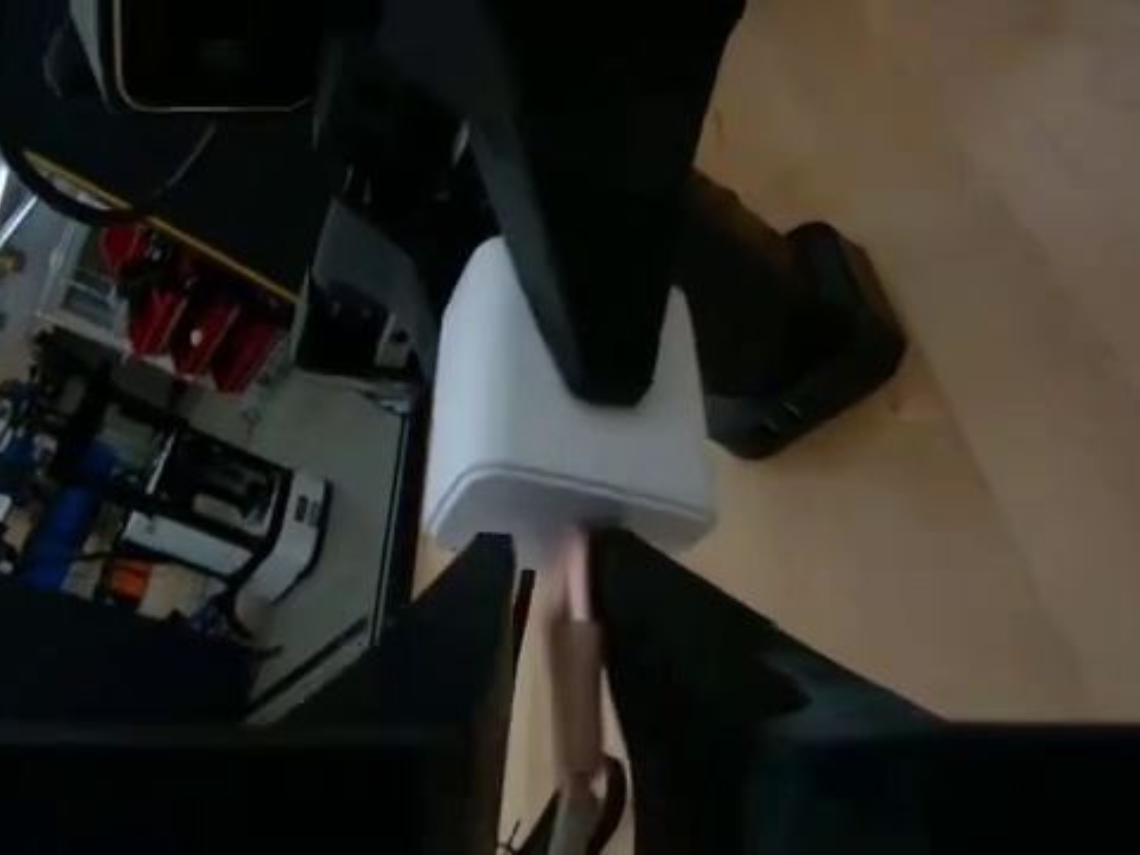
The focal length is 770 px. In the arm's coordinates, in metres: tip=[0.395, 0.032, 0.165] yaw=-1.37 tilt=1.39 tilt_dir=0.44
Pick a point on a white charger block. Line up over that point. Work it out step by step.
White charger block: pixel (547, 461)
Going straight down, the gripper lands at: (551, 569)
Error right in the picture ≈ 0.014 m
Error up in the picture ≈ 0.001 m
Picture right, in the arm's axes = (cos(yaw), sin(yaw)) = (cos(-1.37), sin(-1.37)) = (0.199, -0.980)
Picture up, in the arm's axes = (-sin(yaw), cos(yaw)) = (0.980, 0.199)
Move = error right × picture right + error up × picture up = 0.014 × (0.199, -0.980) + 0.001 × (0.980, 0.199) = (0.004, -0.014) m
Goal = tip + move = (0.395, 0.032) + (0.004, -0.014) = (0.399, 0.018) m
Length of the move = √(0.004² + (-0.014)²) = 0.015 m
Already lined up (within 0.02 m)? 0.015 < 0.02, so yes
